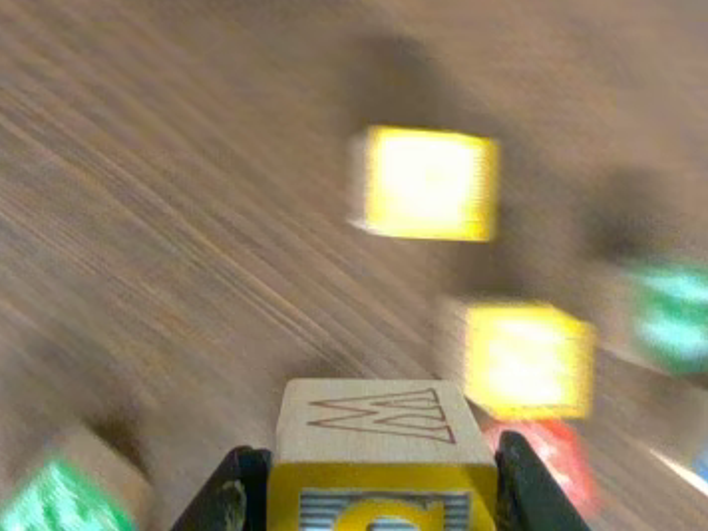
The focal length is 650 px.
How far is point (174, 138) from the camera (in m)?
0.205
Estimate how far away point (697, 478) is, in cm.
22.7
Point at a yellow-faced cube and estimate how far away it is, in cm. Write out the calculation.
Location: (386, 474)
Edges: (269, 495), (494, 495)
Size in pixels = 494 - 269 = 225 px
True size: about 2.8 cm
Distance from the camera = focal length * true size / size in pixels = 650 * 2.8 / 225 = 8.1 cm
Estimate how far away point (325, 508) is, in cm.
8.0
